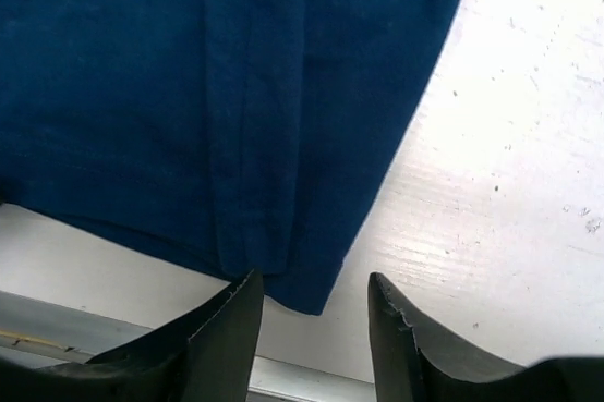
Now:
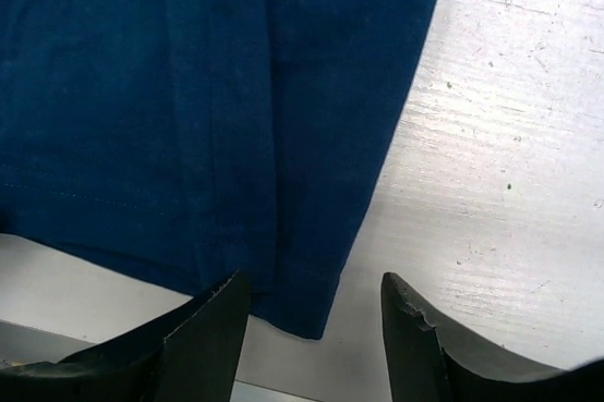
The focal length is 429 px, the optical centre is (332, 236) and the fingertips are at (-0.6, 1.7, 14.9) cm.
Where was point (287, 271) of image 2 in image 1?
[299, 254]
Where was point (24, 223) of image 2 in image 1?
[30, 194]
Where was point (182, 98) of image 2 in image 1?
[216, 86]
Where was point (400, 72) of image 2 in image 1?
[416, 78]
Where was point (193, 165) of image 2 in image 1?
[221, 151]
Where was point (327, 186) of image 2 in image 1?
[342, 178]
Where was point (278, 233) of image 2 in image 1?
[293, 219]
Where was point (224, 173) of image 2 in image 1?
[251, 162]
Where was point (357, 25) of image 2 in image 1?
[380, 29]
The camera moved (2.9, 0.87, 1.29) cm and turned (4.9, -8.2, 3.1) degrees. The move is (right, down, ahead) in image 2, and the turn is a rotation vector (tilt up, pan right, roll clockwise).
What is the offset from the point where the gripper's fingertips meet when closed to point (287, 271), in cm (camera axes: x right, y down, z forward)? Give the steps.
In image 1: (299, 254)
Lens distortion: small
Corrected for the turn = (299, 254) rotated by (-4.9, 8.2, -3.1) degrees = (363, 291)
Shift in x = 363 - 287 = 76 px
Pixels from centre = 363 - 332 = 31 px
Depth = (focal length * move right - pixels from centre * move ahead) / shift = (429 * 2.9 - 31 * 1.29) / 76 = (1244.1 - 39.99) / 76 = 1204.11 / 76 = 15.8 cm
Right of the camera = (x - centre x) * depth / focal length = (287 - 332) * 15.8 / 429 = -1.7 cm
Down from the camera = (y - centre y) * depth / focal length = (271 - 236) * 15.8 / 429 = 1.3 cm
From the fingertips = (right, down, depth) - fingertips = (-1.7, 1.3, 15.8) - (-0.6, 1.7, 14.9) = (-1.1, -0.4, 0.9) cm
Between the fingers? maybe
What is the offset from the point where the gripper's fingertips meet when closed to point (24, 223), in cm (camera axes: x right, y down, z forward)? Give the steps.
In image 1: (30, 194)
Lens distortion: small
Corrected for the turn = (30, 194) rotated by (-4.9, 8.2, -3.1) degrees = (114, 246)
Shift in x = 114 - 24 = 90 px
Pixels from centre = 114 - 332 = -218 px
Depth = (focal length * move right - pixels from centre * move ahead) / shift = (429 * 2.9 - (-218) * 1.29) / 90 = (1244.1 - (-281.22)) / 90 = 1525.32 / 90 = 16.9 cm
Right of the camera ≈ -12.3 cm
Down from the camera ≈ -0.5 cm
From the fingertips = (right, down, depth) - fingertips = (-12.3, -0.5, 16.9) - (-0.6, 1.7, 14.9) = (-11.7, -2.2, 2.0) cm
Between the fingers? no
